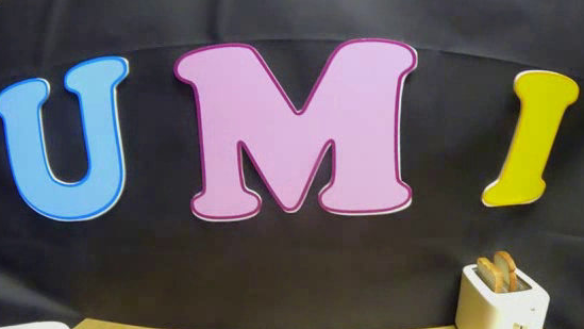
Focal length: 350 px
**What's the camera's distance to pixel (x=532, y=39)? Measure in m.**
I'd say 0.467 m.

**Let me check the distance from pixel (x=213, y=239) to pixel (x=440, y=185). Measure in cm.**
Somewhere around 40.6 cm.

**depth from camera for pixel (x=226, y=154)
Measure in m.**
I'd estimate 0.510 m.

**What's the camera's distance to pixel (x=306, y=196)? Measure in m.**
Its depth is about 0.534 m.

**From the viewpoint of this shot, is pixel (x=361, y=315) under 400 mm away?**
No

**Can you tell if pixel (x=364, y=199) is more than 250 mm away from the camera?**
Yes

